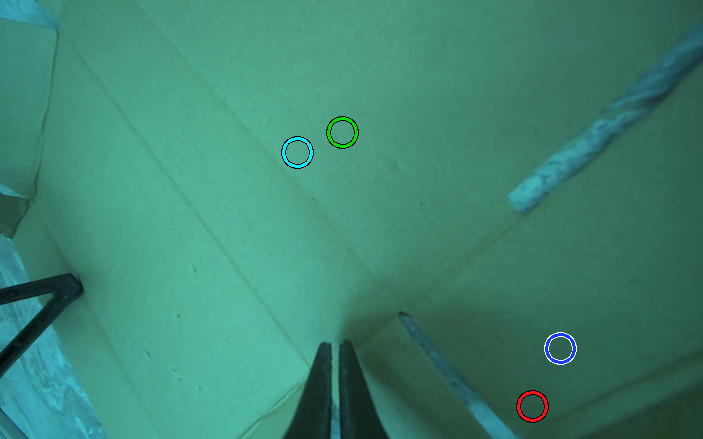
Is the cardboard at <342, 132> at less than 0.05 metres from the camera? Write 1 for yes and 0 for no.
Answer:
0
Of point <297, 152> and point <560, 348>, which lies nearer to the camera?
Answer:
Point <560, 348>.
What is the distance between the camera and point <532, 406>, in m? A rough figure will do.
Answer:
Approx. 0.08 metres.
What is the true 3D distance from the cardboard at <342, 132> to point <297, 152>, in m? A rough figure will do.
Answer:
Approx. 0.02 metres.
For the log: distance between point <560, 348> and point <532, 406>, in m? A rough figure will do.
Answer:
Approx. 0.02 metres.
